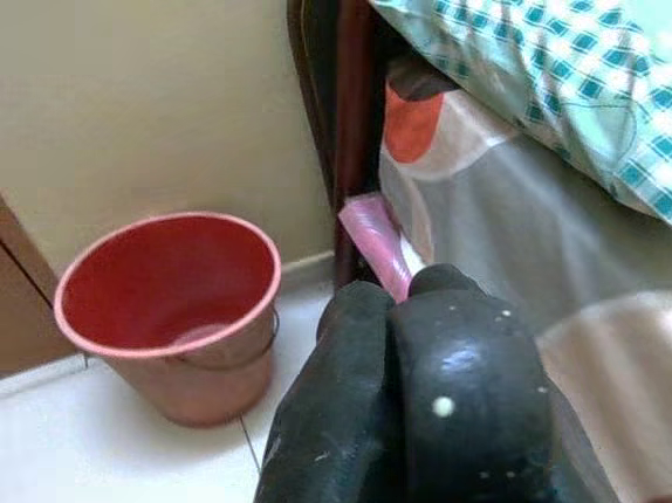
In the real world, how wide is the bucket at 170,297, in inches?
12.7 in
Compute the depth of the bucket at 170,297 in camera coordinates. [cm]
80.4 cm
